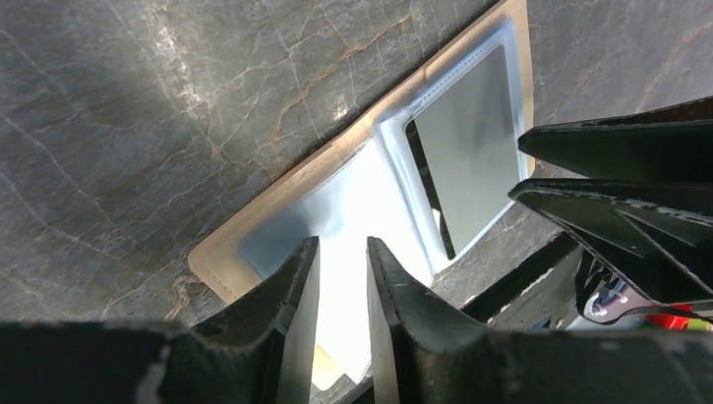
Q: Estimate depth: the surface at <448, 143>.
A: The depth is 0.166 m.
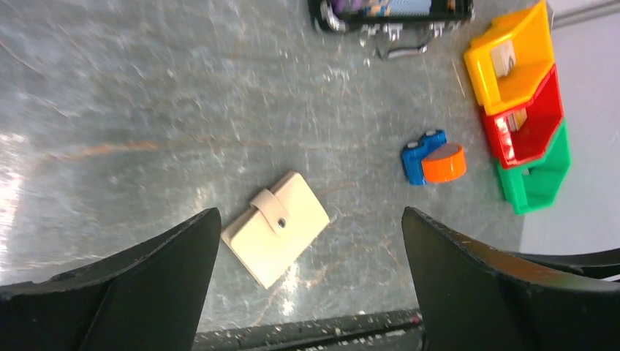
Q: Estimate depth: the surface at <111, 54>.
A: The depth is 0.244 m.
